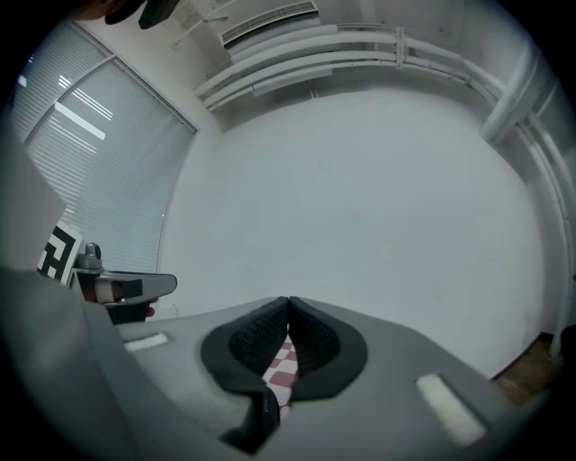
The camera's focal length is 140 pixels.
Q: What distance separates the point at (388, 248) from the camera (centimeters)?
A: 54.7 centimeters
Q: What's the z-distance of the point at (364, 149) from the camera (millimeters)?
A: 700 millimeters
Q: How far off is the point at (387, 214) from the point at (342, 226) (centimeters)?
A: 23.6 centimeters
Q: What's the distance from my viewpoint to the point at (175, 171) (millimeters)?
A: 808 millimeters
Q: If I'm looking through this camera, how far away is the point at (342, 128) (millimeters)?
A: 786 millimeters
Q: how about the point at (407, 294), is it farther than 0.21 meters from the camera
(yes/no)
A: Yes
